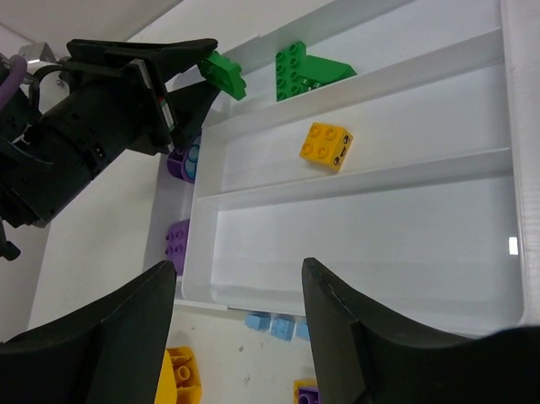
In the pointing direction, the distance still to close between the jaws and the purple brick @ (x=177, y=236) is 15.8 cm.
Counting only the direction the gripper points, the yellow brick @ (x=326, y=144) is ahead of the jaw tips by 15.1 cm.
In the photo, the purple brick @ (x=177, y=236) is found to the left of the gripper.
